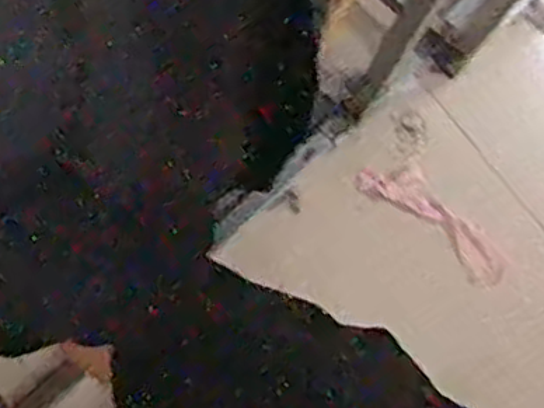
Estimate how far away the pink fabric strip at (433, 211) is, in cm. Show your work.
Edge pixels: (364, 169), (501, 278)
Physical span ≈ 24.8 cm
Apparent span = √((501 − 364)² + (278 − 169)²) = 175 px
Focal length ≈ 860 px
Depth = focal length × physical span ÷ apparent span = 860 × 24.8 ÷ 175 = 121.9 cm
